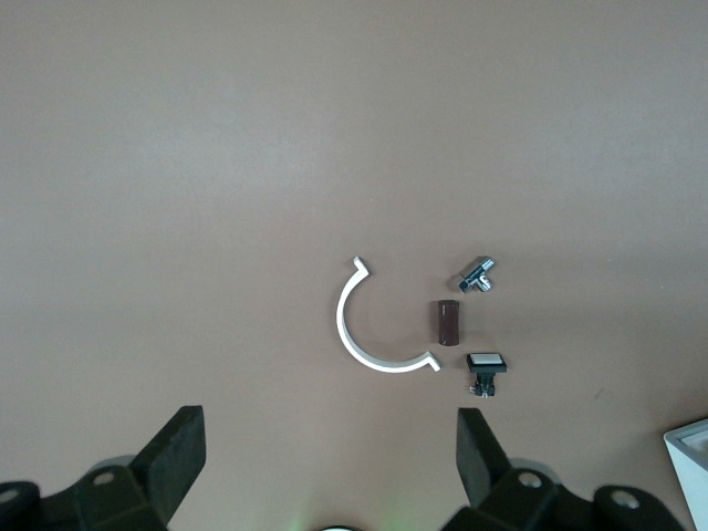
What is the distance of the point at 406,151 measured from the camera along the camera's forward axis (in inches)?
23.13

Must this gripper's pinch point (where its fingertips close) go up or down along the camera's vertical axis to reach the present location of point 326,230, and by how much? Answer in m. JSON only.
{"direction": "up", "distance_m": 0.119}

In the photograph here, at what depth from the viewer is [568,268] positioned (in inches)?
23.70

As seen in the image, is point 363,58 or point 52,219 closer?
point 363,58

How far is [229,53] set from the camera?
57.9 centimetres

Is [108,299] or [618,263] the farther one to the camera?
[108,299]

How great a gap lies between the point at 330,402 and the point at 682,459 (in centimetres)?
50.1

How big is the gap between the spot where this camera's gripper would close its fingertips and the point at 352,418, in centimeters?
52.3

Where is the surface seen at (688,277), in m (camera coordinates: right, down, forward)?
(0.464, 0.010, 0.595)

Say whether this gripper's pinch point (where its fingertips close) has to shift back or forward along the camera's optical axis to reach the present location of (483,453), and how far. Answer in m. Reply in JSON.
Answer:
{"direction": "back", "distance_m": 0.044}

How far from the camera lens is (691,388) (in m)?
0.622

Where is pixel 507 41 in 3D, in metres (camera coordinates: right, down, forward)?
(0.196, -0.299, 0.556)

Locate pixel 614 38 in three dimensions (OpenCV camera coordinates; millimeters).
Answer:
(332, -300, 549)

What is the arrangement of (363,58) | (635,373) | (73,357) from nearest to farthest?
(363,58)
(635,373)
(73,357)

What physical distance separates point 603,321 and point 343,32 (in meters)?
0.541

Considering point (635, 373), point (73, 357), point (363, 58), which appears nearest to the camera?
point (363, 58)

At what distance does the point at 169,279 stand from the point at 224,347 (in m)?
0.131

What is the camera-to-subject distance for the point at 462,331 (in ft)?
2.055

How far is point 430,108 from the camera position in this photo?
0.576 metres

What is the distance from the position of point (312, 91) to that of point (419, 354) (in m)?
0.403

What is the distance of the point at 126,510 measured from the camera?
91 millimetres

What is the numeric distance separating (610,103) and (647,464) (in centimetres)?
53.3

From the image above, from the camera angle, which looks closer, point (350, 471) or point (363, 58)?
point (363, 58)

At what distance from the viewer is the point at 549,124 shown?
571mm

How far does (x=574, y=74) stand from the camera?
55.9 cm

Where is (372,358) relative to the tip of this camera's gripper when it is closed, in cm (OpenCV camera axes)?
(3.2, 6.8, 46.7)

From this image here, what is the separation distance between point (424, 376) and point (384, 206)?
10.22 inches
